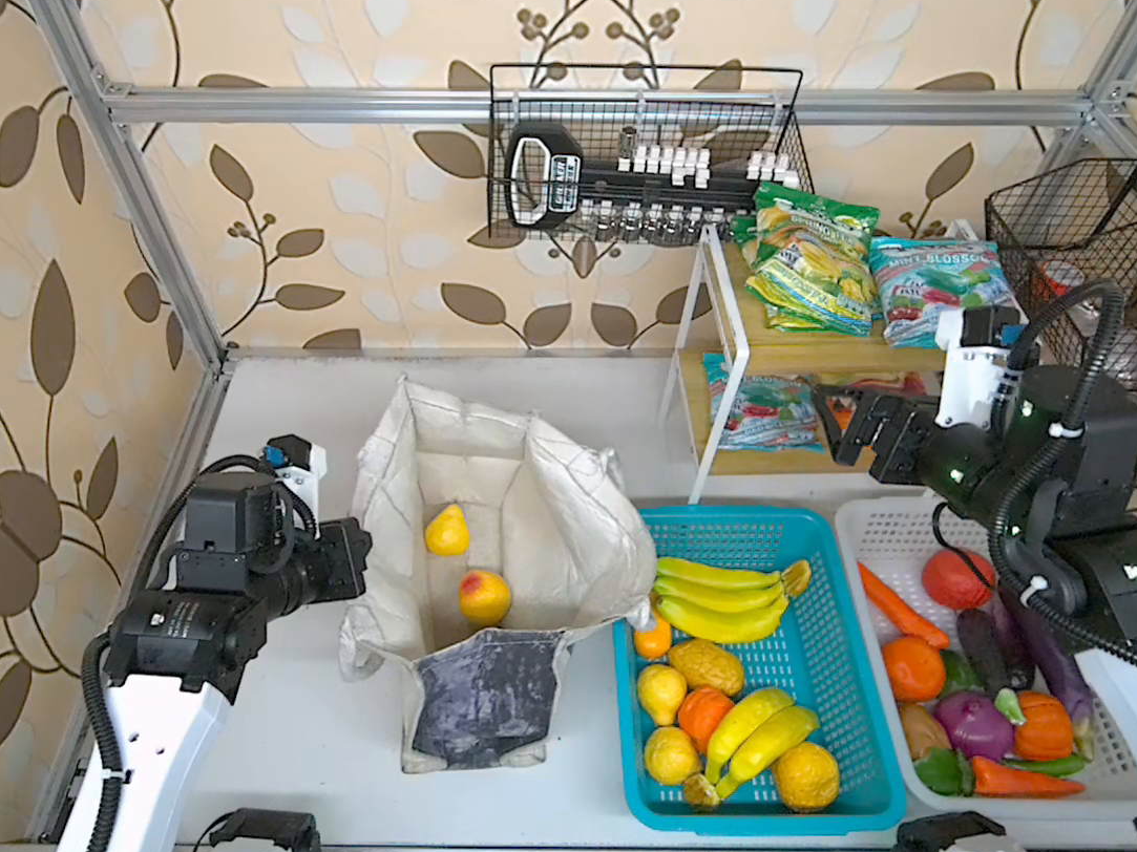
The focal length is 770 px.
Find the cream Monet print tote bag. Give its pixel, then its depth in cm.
(564, 522), 84.7 cm
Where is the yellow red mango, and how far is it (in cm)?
(485, 597), 90.6 cm
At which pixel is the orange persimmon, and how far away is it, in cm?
(702, 710), 81.4 cm
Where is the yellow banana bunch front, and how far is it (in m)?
(758, 729), 0.786 m
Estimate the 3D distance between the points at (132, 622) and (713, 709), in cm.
57.3
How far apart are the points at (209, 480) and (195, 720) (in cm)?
16.8
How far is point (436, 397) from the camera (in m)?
0.802
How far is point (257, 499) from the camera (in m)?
0.566
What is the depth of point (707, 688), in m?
0.845
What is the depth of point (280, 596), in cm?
59.8
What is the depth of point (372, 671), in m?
0.753
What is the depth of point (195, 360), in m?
1.243
